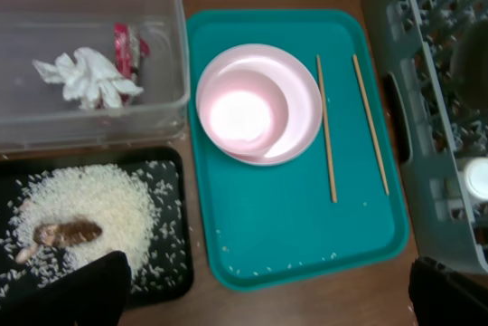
- State the lateral offset of the white tissue seen at column 96, row 84 with respect to the gripper tips.
- Roughly 21 centimetres left for the white tissue seen at column 96, row 84.
- Test item: indicate whether the teal tray seen at column 285, row 236 is located left or right of the gripper.
- My answer: right.
- Along the gripper's axis, how far is the white tissue seen at column 96, row 84 ahead of the jaws?
- Close to 29 centimetres.
